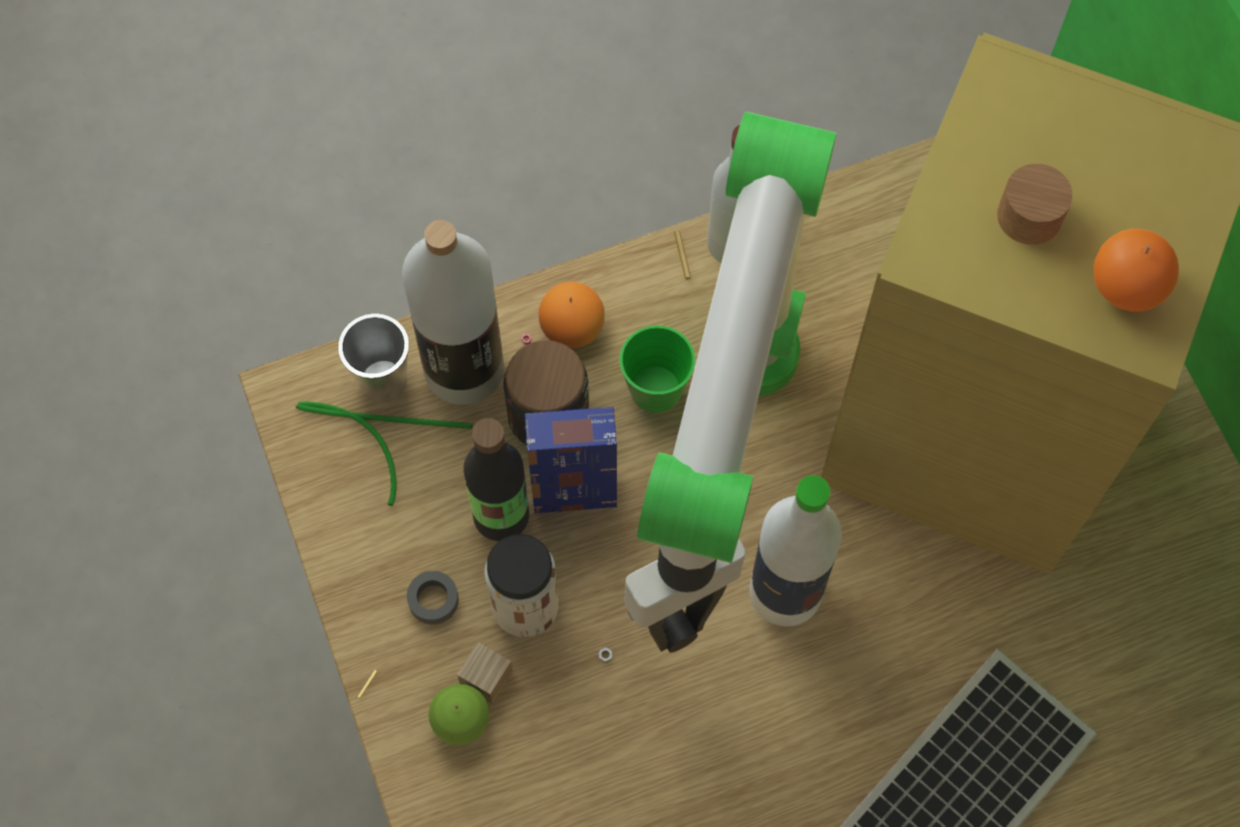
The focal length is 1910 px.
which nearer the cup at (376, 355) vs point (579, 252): the cup at (376, 355)
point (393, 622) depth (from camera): 198 cm
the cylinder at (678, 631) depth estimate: 181 cm
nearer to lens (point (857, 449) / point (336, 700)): point (857, 449)
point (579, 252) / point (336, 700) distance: 80 cm
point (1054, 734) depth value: 192 cm
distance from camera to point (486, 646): 197 cm
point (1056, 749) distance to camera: 191 cm
